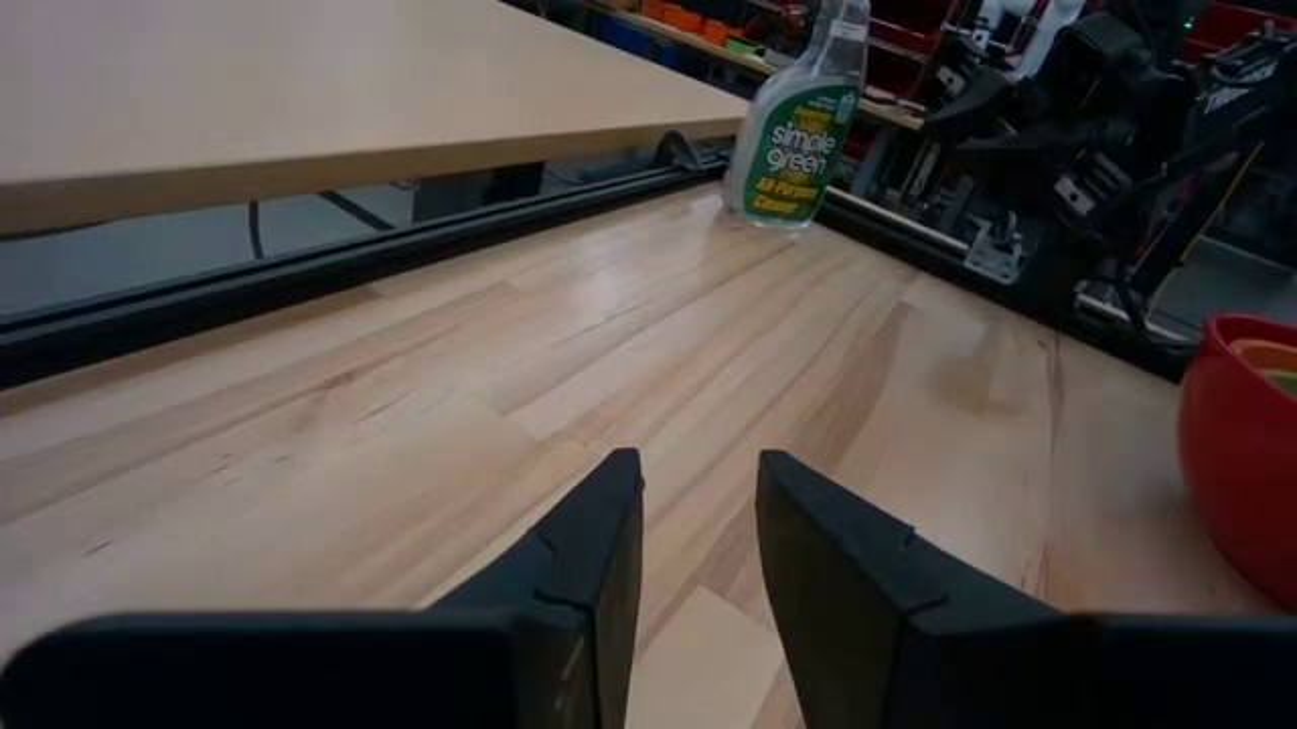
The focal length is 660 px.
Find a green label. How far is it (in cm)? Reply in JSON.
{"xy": [807, 122], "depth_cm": 62.4}
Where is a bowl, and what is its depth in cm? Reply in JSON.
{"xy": [1237, 395], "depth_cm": 33.7}
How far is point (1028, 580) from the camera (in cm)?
32.2
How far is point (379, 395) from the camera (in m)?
0.311
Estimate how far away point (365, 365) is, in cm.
32.7
